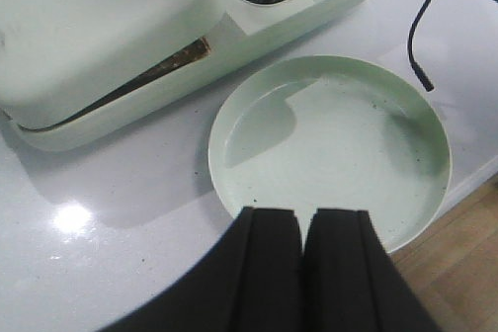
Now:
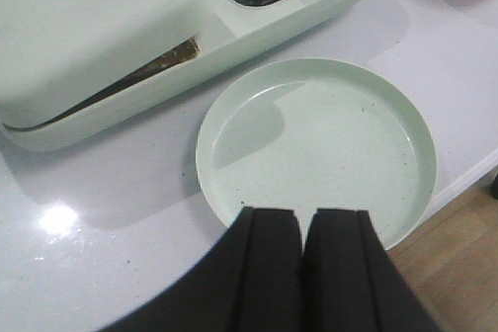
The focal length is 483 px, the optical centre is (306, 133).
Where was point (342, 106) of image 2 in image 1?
[354, 103]
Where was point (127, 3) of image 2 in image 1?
[139, 3]
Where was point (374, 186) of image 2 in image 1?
[387, 183]
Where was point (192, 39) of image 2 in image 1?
[203, 37]
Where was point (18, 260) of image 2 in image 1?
[34, 259]
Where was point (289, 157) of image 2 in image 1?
[301, 155]
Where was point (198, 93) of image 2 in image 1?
[209, 92]
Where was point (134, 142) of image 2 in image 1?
[147, 142]
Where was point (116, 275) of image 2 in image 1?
[131, 273]
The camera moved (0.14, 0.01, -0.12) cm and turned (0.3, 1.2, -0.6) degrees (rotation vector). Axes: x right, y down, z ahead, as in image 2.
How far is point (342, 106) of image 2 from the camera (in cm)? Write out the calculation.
Match in image 1: (354, 103)
Lens distortion: small
Corrected for the turn = (354, 103) rotated by (-0.3, -1.2, 0.6) degrees = (344, 106)
Shift in x = 344 - 342 = 2 px, too small to triangulate
Depth ~ 42.0 cm
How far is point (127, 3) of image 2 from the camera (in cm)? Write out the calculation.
Match in image 1: (139, 3)
Lens distortion: small
Corrected for the turn = (139, 3) rotated by (-0.3, -1.2, 0.6) degrees = (129, 3)
Shift in x = 129 - 127 = 2 px, too small to triangulate
Depth ~ 32.0 cm
